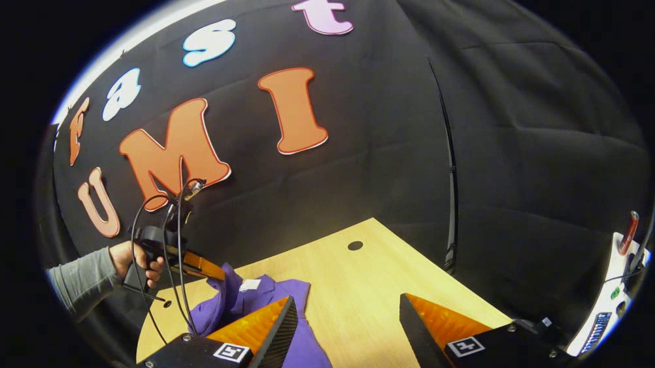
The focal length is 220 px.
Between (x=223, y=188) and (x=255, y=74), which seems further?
(x=223, y=188)

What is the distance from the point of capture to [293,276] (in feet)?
1.92

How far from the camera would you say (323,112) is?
608 millimetres

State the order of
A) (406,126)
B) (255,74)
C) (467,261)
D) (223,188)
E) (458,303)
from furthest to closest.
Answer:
(467,261) > (406,126) > (223,188) > (255,74) > (458,303)

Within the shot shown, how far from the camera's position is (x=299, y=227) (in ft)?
2.40

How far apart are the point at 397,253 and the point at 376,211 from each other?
0.27m

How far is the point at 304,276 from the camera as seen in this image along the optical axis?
0.57 m

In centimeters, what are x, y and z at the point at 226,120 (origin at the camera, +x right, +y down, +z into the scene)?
(-28.5, -21.1, 52.3)

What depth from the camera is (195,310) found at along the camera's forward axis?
462 mm

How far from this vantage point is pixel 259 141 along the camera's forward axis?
0.58 m

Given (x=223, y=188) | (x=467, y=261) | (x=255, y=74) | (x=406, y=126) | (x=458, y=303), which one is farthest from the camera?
(x=467, y=261)

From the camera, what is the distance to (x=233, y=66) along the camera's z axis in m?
0.47

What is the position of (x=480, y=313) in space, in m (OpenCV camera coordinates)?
(0.293, 0.271, 0.246)

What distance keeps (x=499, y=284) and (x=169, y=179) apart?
1.40 m

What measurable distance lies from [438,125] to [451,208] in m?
0.40

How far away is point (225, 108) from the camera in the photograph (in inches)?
20.09

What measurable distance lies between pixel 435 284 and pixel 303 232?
1.628 ft

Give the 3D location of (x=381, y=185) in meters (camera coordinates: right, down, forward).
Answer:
(0.200, 0.006, 0.764)

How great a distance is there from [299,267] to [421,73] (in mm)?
886

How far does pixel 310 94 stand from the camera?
22.65 inches

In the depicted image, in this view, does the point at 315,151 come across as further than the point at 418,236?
No

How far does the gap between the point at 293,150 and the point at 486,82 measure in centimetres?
70.0

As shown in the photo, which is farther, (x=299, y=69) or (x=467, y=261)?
(x=467, y=261)
